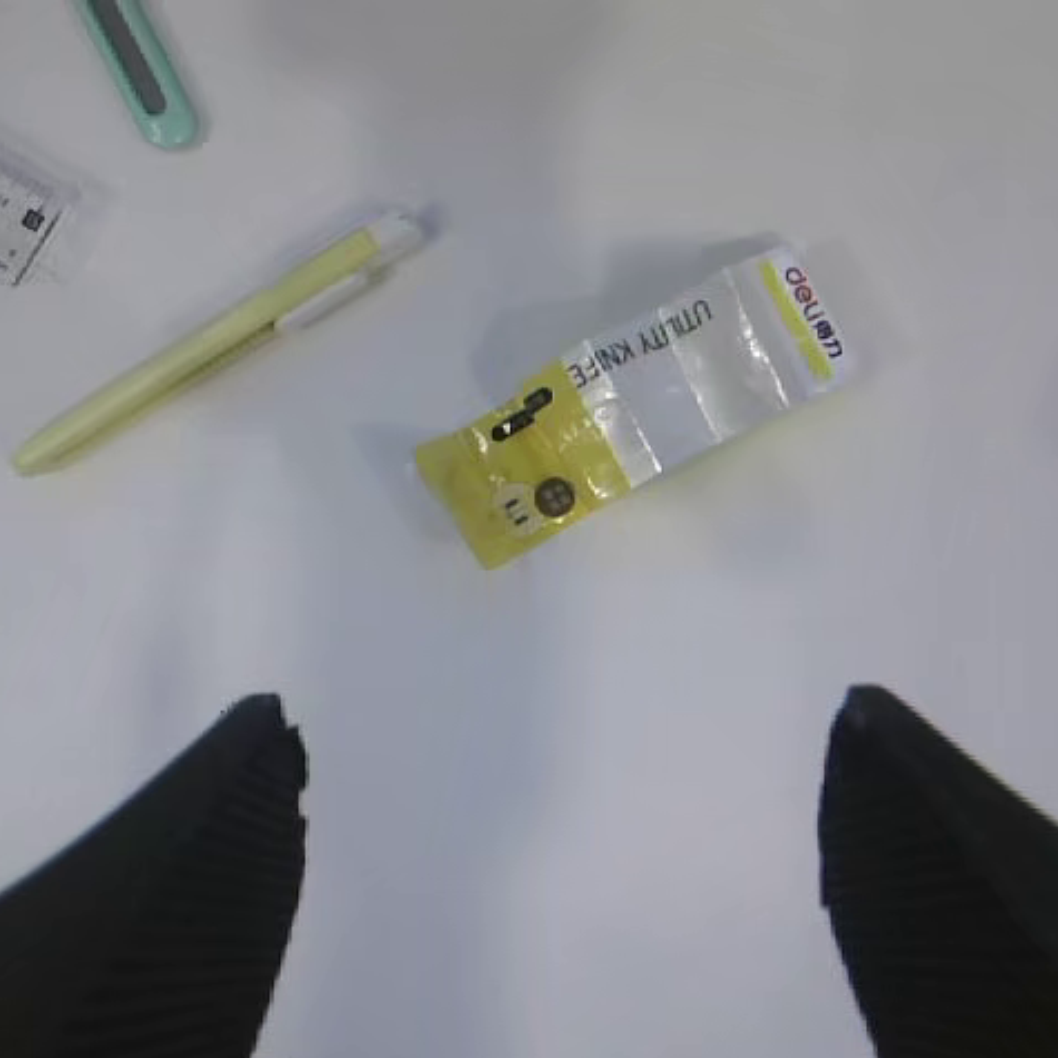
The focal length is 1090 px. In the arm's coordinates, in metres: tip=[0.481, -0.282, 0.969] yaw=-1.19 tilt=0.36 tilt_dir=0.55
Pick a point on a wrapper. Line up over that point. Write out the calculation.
Wrapper: at (633, 402)
Where the gripper would land: (583, 540)
Error right in the picture ≈ 0.013 m
Error up in the picture ≈ 0.038 m
Picture right, in the arm's axes = (cos(yaw), sin(yaw)) = (cos(-1.19), sin(-1.19)) = (0.372, -0.928)
Picture up, in the arm's axes = (-sin(yaw), cos(yaw)) = (0.928, 0.372)
Move = error right * picture right + error up * picture up = 0.013 * (0.372, -0.928) + 0.038 * (0.928, 0.372) = (0.040, 0.002) m
Goal = tip + move = (0.481, -0.282) + (0.040, 0.002) = (0.521, -0.280) m
Distance to move = sqrt(0.040^2 + 0.002^2) = 0.040 m
Lined up already (within 0.02 m)? 0.040 >= 0.02, so no
